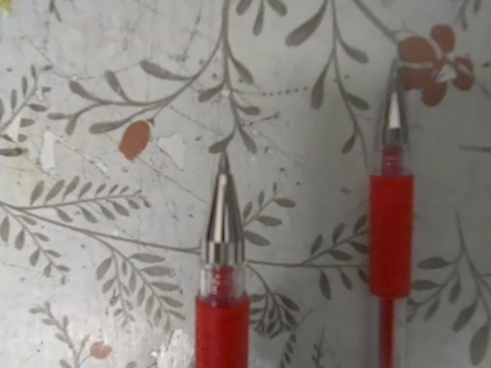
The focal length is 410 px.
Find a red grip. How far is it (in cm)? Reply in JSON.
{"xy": [391, 190], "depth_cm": 10.2}
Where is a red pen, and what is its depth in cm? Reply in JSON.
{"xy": [229, 348], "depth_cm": 7.5}
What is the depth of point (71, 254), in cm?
12.2
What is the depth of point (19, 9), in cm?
11.3
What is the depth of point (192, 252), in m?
0.118
